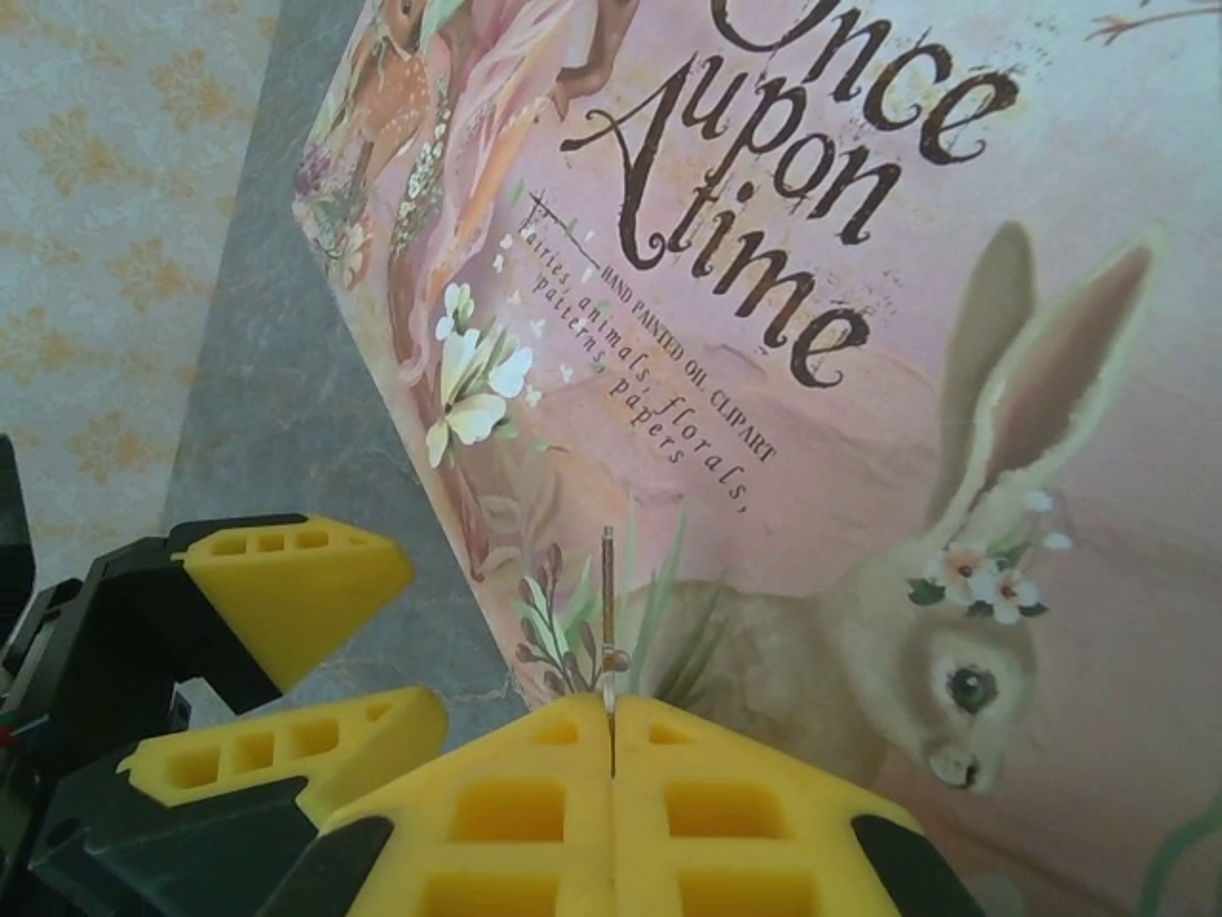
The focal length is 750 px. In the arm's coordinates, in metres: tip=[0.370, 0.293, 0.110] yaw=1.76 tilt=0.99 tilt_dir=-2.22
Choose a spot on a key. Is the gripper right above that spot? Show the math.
Key: at (608, 612)
Where the gripper would land: (666, 726)
Offset right in the image ≈ -0.010 m
Offset up in the image ≈ 0.015 m
Image right, in the arm's axes = (cos(yaw), sin(yaw)) = (cos(1.76), sin(1.76)) = (-0.188, 0.982)
Image up, in the arm's axes = (-sin(yaw), cos(yaw)) = (-0.982, -0.188)
Move = offset right × image right + offset up × image up = -0.010 × (-0.188, 0.982) + 0.015 × (-0.982, -0.188) = (-0.013, -0.013) m
Target = tip + move = (0.370, 0.293) + (-0.013, -0.013) = (0.357, 0.280) m
Distance to move = √((-0.013)² + (-0.013)²) = 0.018 m
Lined up (within 0.02 m)? 0.018 < 0.02, so yes
